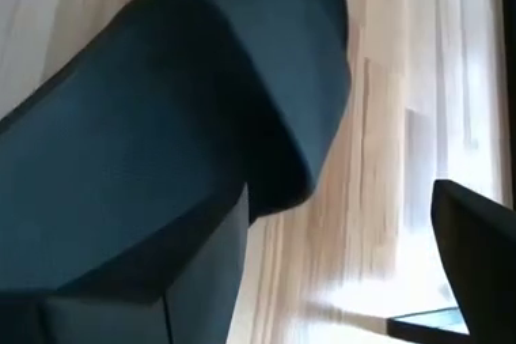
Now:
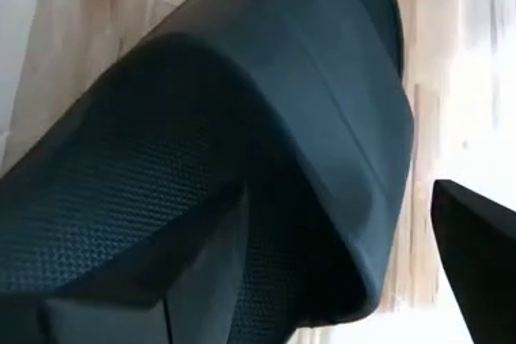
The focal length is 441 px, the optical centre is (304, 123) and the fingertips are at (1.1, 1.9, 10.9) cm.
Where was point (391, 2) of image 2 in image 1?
out of view
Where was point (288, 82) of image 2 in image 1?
[257, 31]
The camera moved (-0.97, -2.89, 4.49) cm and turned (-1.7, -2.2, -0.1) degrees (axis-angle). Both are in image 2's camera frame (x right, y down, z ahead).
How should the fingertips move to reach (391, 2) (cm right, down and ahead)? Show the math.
Match in image 1: out of view, so can't triangulate
Depth ≈ 17.7 cm
Right of the camera = (x - centre x) * depth / focal length = (391 - 304) * 17.7 / 441 = 3.5 cm
Down from the camera = (y - centre y) * depth / focal length = (2 - 123) * 17.7 / 441 = -4.9 cm
From the fingertips = (right, down, depth) - fingertips = (3.5, -4.9, 17.7) - (1.1, 1.9, 10.9) = (2.4, -6.8, 6.8) cm
Between the fingers? no
